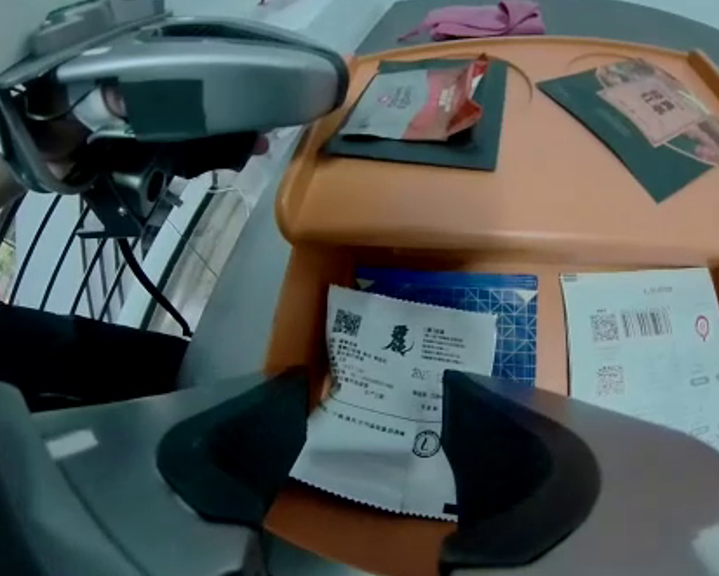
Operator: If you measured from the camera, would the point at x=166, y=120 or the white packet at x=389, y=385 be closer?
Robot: the point at x=166, y=120
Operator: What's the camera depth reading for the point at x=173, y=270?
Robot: 166.3 cm
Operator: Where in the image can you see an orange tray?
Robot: x=556, y=204
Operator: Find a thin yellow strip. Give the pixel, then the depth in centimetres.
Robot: I can't see the thin yellow strip here.
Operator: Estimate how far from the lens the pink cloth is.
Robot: 20.1 cm
